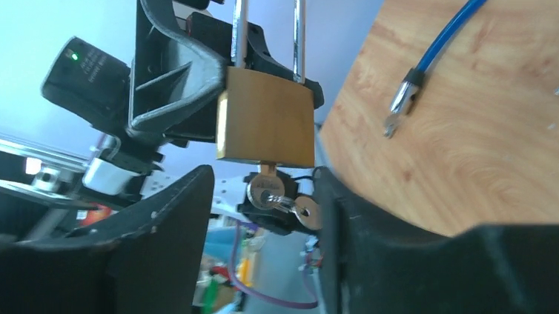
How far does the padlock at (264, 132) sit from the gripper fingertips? About 1.9 centimetres.
